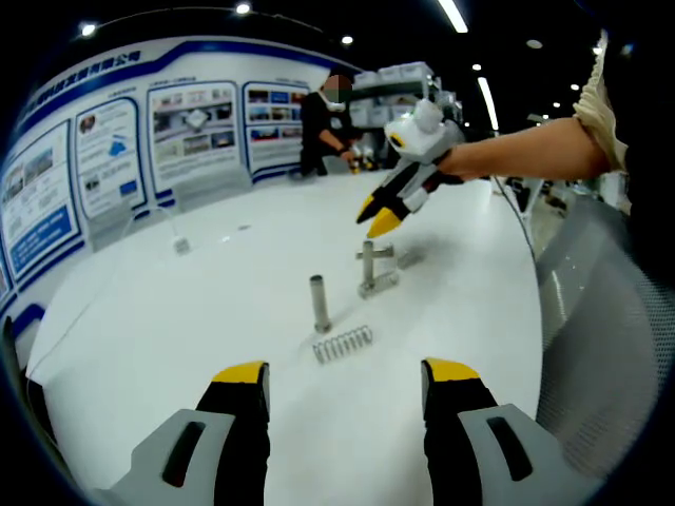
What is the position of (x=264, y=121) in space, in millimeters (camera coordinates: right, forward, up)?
(-844, 2024, 1500)

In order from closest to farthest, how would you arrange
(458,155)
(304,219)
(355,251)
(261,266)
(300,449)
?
(300,449) → (458,155) → (261,266) → (355,251) → (304,219)

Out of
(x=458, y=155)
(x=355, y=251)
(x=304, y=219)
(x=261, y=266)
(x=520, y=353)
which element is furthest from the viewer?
(x=304, y=219)

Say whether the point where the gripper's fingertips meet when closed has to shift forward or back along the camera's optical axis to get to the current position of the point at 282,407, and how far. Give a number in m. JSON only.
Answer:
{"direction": "forward", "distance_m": 0.021}

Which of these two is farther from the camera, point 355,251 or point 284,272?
point 355,251

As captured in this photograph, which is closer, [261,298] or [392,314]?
[392,314]

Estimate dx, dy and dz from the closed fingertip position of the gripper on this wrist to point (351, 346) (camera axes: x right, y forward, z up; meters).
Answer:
(0.006, 0.076, -0.021)

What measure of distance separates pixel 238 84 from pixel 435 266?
8.291 ft

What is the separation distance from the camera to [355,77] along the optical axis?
7.149 ft

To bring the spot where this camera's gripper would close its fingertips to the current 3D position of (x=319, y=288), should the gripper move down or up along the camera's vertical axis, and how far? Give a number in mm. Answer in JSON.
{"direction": "up", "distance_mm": 33}

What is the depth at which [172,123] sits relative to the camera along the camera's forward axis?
129.3cm

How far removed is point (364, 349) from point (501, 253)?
12.53 inches

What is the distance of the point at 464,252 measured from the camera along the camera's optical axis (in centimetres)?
34.3

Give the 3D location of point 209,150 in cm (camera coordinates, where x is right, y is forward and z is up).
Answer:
(-125.9, 169.0, 103.5)

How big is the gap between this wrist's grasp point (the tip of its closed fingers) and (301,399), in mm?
65

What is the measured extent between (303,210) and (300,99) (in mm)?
2484

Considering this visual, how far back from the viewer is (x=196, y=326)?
0.696 ft

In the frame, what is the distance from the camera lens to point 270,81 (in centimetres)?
185.2

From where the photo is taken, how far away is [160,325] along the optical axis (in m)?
0.206

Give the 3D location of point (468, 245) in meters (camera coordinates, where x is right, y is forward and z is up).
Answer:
(0.235, 0.366, 0.025)

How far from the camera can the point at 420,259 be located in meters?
0.328

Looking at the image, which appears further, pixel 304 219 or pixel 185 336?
pixel 304 219

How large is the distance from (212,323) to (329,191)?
73.9 cm

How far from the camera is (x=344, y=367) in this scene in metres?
0.171

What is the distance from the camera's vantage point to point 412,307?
234 mm

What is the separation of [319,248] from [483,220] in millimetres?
431

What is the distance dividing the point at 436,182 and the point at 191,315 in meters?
0.358
